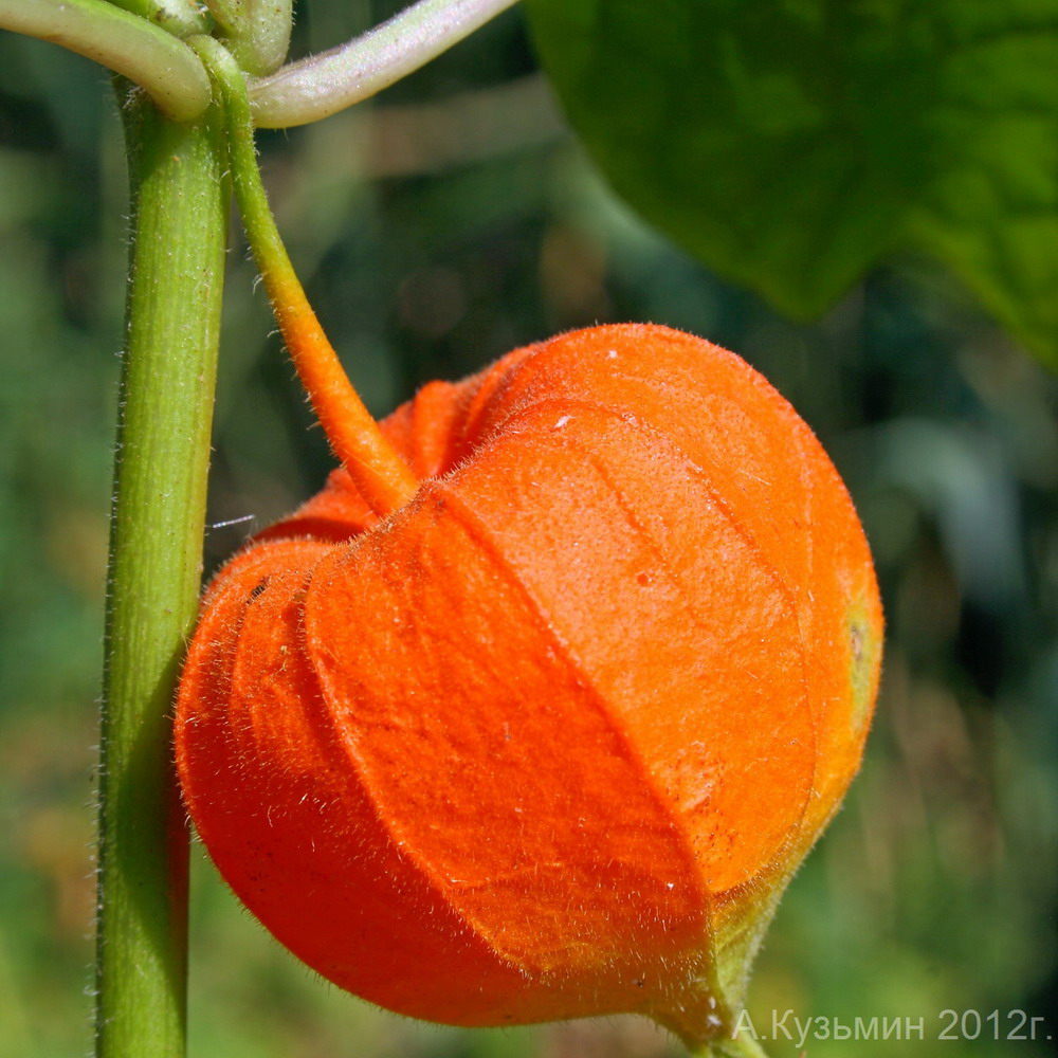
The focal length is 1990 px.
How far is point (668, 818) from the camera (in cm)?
11.6
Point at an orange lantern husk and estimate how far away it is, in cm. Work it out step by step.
Pixel: (541, 690)
Edge pixels: (292, 949), (800, 420)
Span in the image = sqrt((800 - 292)^2 + (949 - 420)^2) = 733 px
Real span ≈ 4.4 cm
Depth = focal length * real span / span in the image = 1990 * 4.4 / 733 = 11.9 cm
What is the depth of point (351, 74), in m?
0.124
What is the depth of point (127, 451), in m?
0.122
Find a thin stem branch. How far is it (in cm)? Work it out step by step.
Pixel: (296, 308)
Edge pixels: (195, 37), (385, 511)
Span in the image = sqrt((385 - 195)^2 + (511 - 37)^2) = 511 px
Real span ≈ 3.3 cm
Depth = focal length * real span / span in the image = 1990 * 3.3 / 511 = 12.9 cm
